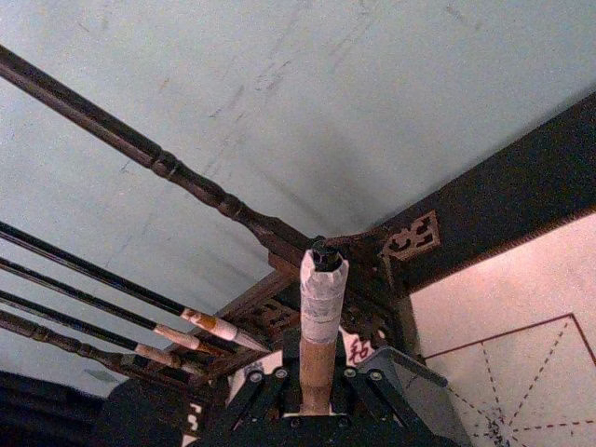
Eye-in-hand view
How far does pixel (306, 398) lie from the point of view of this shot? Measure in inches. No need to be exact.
approximately 6 in
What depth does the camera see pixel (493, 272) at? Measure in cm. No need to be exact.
approximately 24 cm
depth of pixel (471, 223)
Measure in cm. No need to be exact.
approximately 27 cm
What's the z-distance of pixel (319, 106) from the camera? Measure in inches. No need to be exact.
approximately 11 in
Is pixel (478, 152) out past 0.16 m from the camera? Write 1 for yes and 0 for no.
1
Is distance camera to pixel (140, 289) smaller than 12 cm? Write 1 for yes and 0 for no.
0
